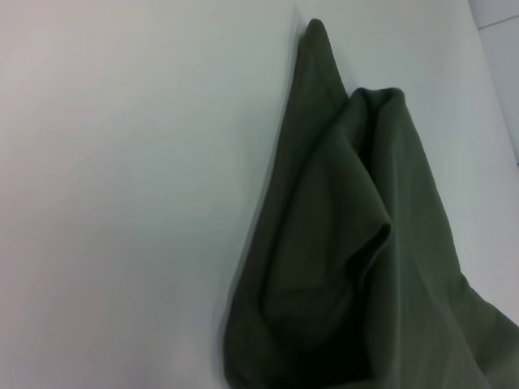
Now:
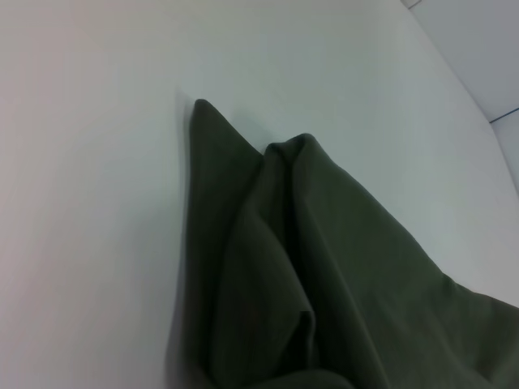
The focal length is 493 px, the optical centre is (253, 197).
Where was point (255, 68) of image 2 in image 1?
[354, 18]
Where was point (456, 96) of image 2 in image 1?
[496, 125]
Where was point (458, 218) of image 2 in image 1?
[477, 233]
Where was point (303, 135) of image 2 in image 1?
[392, 89]
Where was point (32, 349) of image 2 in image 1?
[162, 172]
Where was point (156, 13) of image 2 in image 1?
out of view
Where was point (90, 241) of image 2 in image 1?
[214, 104]
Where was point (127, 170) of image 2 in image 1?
[249, 57]
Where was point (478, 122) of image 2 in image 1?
[508, 157]
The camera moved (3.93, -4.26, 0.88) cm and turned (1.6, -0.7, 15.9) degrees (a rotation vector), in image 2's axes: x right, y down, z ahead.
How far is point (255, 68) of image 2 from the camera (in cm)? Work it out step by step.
Same point in image 1: (354, 18)
Lens distortion: small
Corrected for the turn = (354, 18) rotated by (-1.6, 0.7, -15.9) degrees = (309, 12)
Disparity in y = 12 − 68 = -56 px
Pixels from centre = 12 − 197 = -185 px
Depth = (focal length × move down − pixels from centre × move ahead) ÷ disparity = (493 × (-4.26) − (-185) × 0.88) ÷ (-56) = (-2100.18 − (-162.8)) ÷ (-56) = -1937.38 ÷ (-56) = 34.6 cm
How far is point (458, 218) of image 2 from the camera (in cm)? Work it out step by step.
Same point in image 1: (477, 233)
Lens distortion: small
Corrected for the turn = (477, 233) rotated by (-1.6, 0.7, -15.9) degrees = (488, 183)
Disparity in y = 183 − 218 = -35 px
Pixels from centre = 183 − 197 = -14 px
Depth = (focal length × move down − pixels from centre × move ahead) ÷ disparity = (493 × (-4.26) − (-14) × 0.88) ÷ (-35) = (-2100.18 − (-12.32)) ÷ (-35) = -2087.86 ÷ (-35) = 59.7 cm
